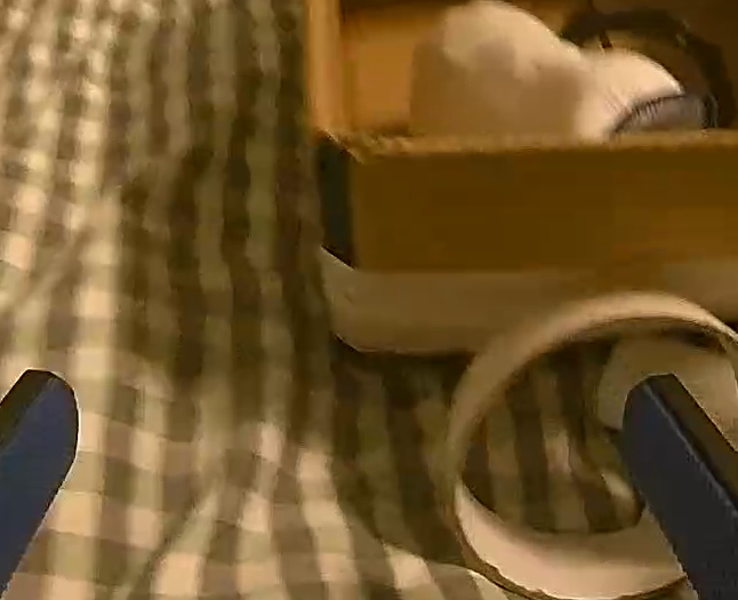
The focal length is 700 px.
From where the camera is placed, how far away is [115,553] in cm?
13.7

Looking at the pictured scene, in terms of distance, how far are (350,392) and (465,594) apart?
76 mm

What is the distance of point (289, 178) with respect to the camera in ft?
0.772

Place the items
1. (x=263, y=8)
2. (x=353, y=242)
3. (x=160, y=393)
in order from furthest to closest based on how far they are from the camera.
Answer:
(x=263, y=8), (x=160, y=393), (x=353, y=242)

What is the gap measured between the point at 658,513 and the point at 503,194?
0.070 m

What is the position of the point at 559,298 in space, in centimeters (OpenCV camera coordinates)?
(4.8, 0.1, 17.5)

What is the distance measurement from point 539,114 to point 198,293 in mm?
109

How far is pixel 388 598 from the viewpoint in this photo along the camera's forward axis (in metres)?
0.150

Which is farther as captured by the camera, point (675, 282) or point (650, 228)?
point (675, 282)

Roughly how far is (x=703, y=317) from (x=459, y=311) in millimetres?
62

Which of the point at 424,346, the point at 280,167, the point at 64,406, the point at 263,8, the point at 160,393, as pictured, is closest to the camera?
the point at 64,406

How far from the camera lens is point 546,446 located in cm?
20.5

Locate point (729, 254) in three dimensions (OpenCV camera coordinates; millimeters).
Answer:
(92, -9, 163)

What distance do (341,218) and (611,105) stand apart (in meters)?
0.077

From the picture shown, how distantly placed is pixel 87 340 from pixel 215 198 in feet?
0.250

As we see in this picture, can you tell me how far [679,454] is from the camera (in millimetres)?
93

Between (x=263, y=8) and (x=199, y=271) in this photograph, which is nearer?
(x=199, y=271)

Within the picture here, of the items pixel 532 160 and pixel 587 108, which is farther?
pixel 587 108

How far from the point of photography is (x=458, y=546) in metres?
0.172

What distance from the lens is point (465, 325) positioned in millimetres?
187

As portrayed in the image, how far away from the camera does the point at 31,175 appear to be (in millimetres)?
218

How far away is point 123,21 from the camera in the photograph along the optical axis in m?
0.280

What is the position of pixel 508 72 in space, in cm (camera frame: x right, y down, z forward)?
(4.0, -6.3, 18.8)
